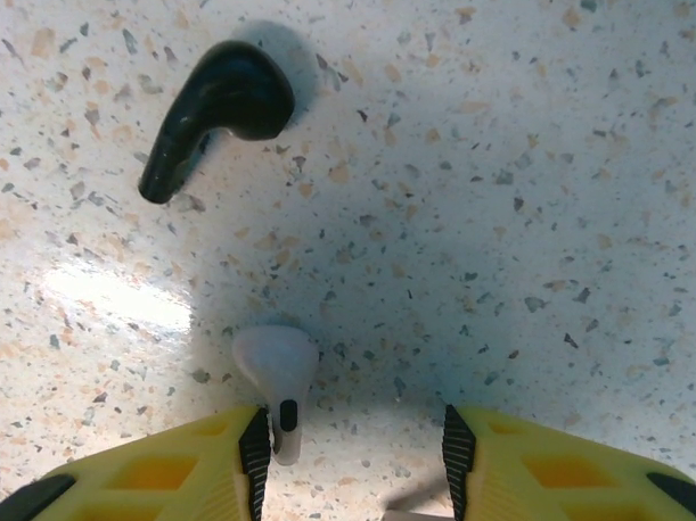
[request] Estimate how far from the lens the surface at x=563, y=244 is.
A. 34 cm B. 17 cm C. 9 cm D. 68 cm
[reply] C.
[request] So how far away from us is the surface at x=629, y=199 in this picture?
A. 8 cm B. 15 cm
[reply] A.
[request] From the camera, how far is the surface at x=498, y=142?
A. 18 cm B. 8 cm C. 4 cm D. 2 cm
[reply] B.
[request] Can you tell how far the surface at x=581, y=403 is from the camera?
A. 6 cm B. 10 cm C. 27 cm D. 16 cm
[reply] B.
